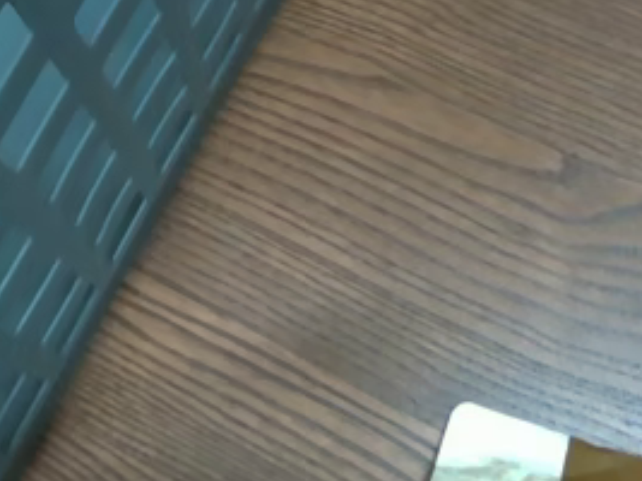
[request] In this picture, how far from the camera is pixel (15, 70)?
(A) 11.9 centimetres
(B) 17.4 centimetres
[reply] B
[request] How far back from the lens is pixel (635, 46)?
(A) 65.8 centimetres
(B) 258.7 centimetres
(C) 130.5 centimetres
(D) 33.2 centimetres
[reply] D
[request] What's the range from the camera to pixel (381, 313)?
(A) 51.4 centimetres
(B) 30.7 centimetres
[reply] B
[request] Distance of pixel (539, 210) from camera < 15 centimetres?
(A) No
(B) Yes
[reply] A
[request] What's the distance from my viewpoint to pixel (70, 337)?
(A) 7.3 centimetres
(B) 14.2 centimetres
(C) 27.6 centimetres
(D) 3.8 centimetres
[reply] C
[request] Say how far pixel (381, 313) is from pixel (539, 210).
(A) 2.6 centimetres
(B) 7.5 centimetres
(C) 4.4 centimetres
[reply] B
